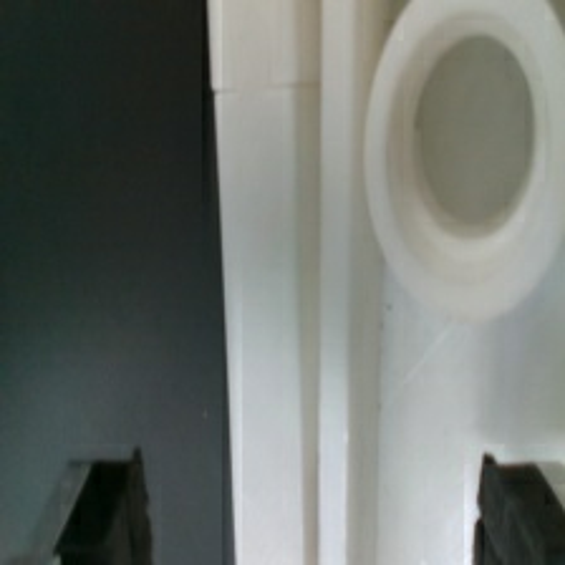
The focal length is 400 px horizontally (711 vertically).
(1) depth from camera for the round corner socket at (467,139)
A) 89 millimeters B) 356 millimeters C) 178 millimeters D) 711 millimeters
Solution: A
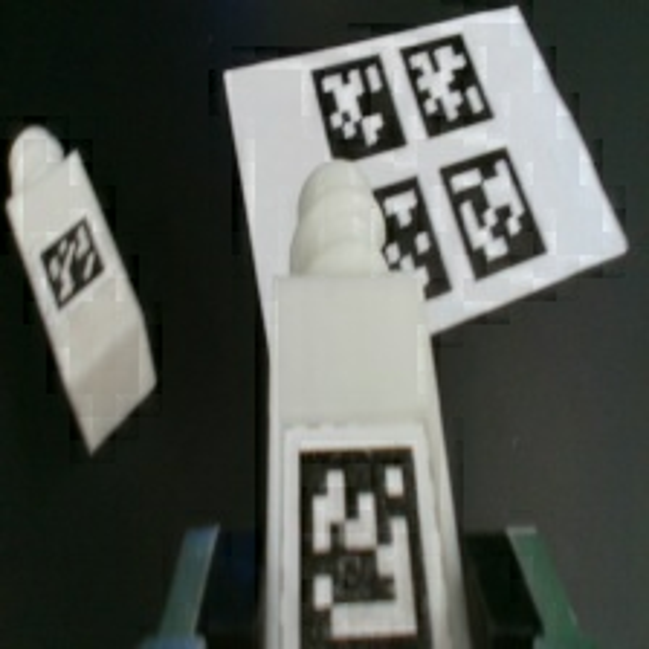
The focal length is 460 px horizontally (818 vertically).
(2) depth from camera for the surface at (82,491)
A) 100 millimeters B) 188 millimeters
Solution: B
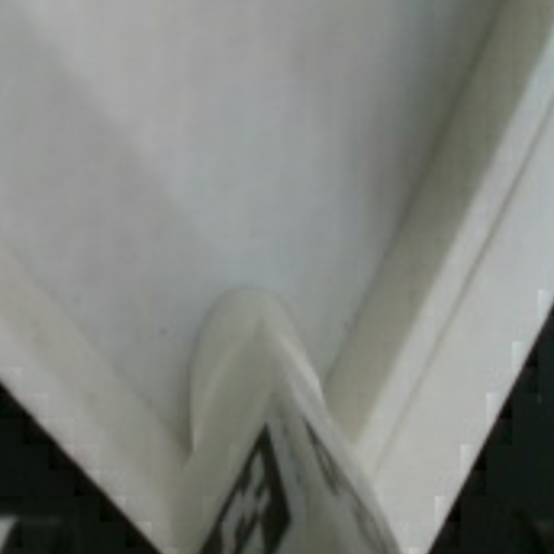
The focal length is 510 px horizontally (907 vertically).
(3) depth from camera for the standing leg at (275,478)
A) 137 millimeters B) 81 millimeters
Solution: B
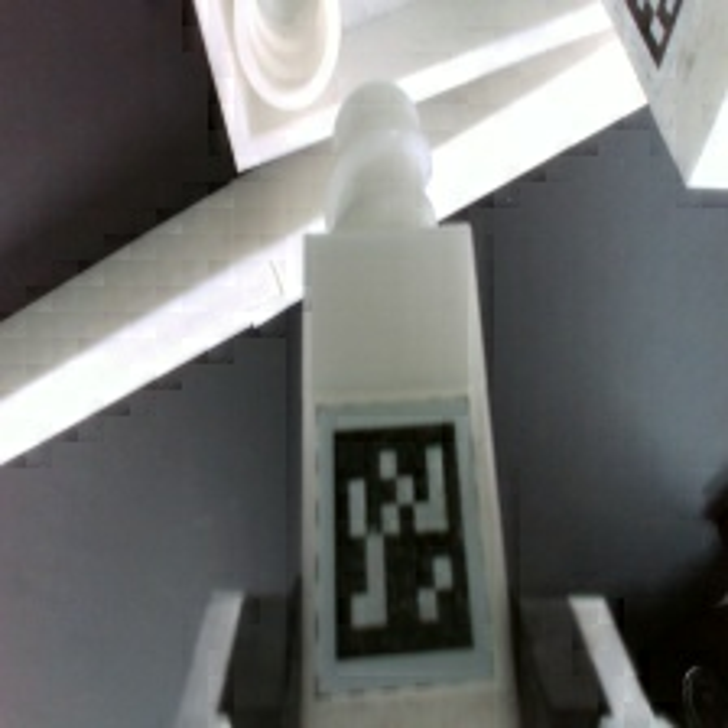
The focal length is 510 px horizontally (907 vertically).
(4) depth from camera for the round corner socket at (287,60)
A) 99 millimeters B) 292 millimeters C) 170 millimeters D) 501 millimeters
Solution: C
